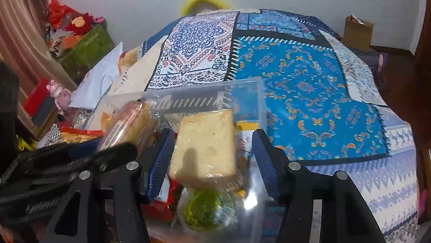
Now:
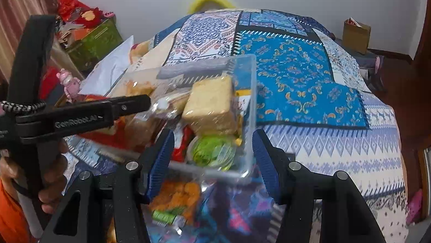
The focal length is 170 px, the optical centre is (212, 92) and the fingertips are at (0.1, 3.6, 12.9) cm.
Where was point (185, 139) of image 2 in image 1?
[173, 190]
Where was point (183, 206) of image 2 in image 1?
out of view
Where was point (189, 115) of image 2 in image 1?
[178, 175]
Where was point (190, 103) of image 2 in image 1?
[179, 153]
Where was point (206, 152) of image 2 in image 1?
[201, 215]
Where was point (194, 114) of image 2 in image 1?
[186, 173]
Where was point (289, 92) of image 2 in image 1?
[303, 119]
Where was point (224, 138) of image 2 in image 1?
[224, 195]
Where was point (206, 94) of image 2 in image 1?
[201, 140]
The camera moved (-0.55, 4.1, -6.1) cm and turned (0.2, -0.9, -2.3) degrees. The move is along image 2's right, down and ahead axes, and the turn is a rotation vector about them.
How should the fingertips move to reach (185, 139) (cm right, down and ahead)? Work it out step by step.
In image 1: (173, 190)
Lens distortion: too large to triangulate
Depth by eye ~ 21.3 cm
Right of the camera ~ -3.5 cm
Down from the camera ~ 6.2 cm
Offset = (right, down, depth) - fingertips = (-3.5, 6.2, 21.3) - (0.1, 3.6, 12.9) = (-3.6, 2.6, 8.4) cm
Between the fingers? no
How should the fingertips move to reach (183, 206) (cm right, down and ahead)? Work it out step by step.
In image 1: out of view, so can't triangulate
Depth by eye ~ 15.7 cm
Right of the camera ~ -3.2 cm
Down from the camera ~ 12.7 cm
Offset = (right, down, depth) - fingertips = (-3.2, 12.7, 15.7) - (0.1, 3.6, 12.9) = (-3.3, 9.1, 2.8) cm
Between the fingers? no
